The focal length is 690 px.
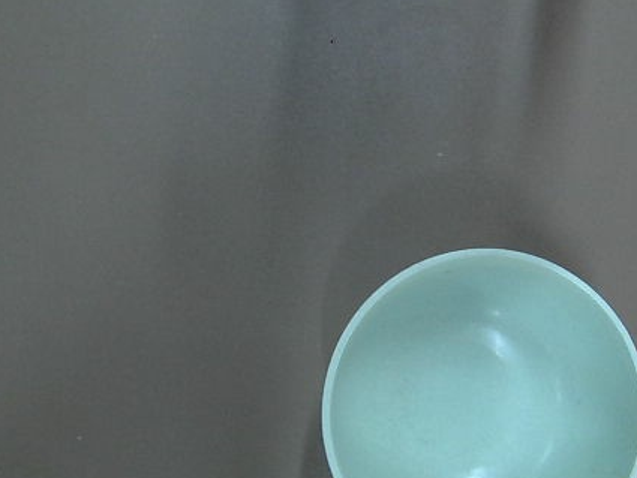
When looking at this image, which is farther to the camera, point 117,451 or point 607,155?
point 607,155

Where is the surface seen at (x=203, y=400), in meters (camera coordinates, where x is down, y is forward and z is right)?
(0.077, 0.330, -0.055)

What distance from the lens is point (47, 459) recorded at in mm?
325

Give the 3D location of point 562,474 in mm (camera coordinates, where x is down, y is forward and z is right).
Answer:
(106, 302, 110)

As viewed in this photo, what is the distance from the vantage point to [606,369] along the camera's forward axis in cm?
29.3

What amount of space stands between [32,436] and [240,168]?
16.0 centimetres

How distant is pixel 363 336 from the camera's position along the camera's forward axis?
0.30 meters

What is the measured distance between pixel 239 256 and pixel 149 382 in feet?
0.24

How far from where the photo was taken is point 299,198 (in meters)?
0.34

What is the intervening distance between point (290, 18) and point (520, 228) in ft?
0.51

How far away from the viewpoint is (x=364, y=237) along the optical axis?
1.115 ft

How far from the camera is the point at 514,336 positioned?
0.33 meters

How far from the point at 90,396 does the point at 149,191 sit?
101 mm

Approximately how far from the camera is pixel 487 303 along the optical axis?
321mm

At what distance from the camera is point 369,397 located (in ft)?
1.05

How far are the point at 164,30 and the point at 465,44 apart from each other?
5.86 inches

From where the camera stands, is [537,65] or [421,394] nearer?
[421,394]

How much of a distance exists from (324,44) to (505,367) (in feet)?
0.60

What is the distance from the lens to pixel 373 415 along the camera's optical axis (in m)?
0.32

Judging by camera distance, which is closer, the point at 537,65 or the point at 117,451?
the point at 117,451

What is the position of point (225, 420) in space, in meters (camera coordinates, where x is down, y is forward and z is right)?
(0.087, 0.329, -0.044)
